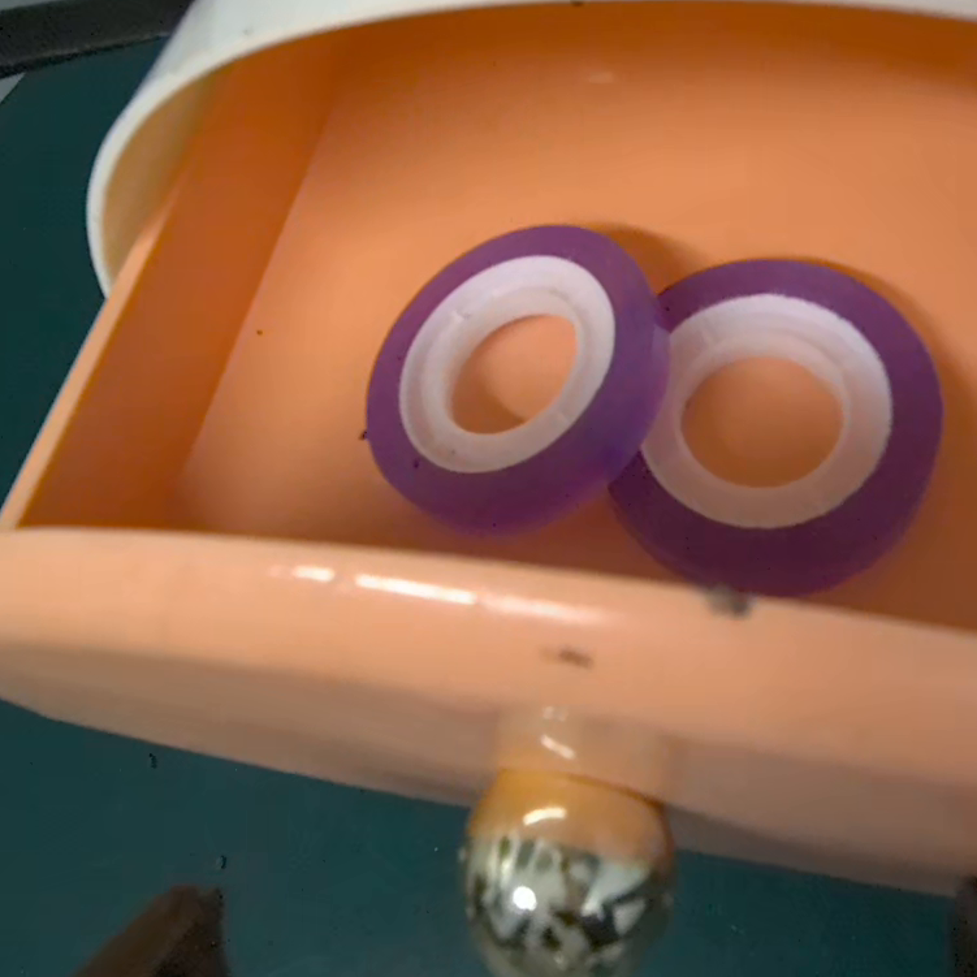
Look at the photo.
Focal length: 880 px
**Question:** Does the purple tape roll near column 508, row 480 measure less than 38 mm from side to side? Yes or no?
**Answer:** No

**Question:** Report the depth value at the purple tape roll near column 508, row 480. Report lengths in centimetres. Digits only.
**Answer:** 12.8

